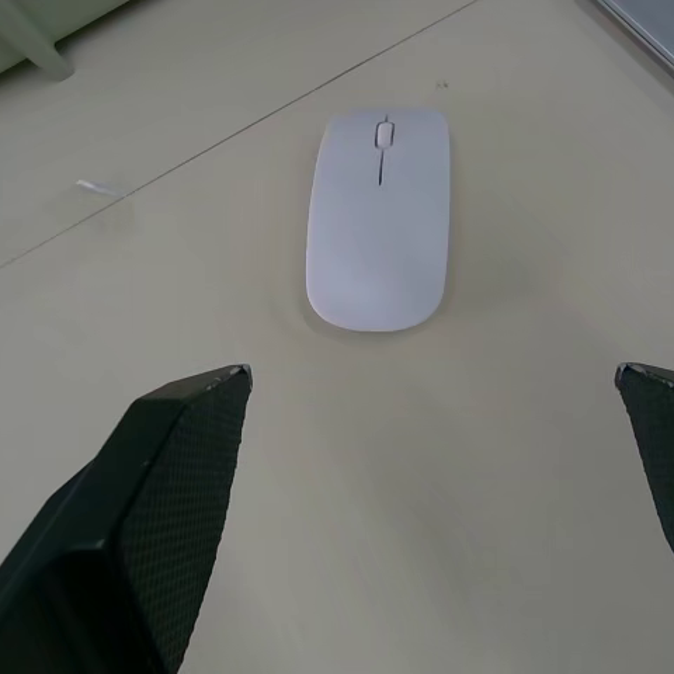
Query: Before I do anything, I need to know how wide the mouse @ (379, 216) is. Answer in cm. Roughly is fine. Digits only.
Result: 7
